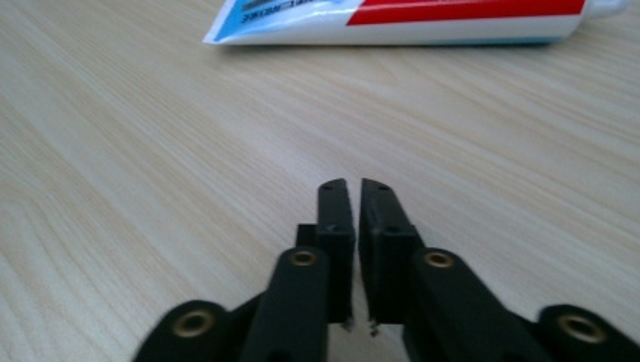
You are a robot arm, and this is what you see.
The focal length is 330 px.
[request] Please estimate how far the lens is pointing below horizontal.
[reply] 60 deg
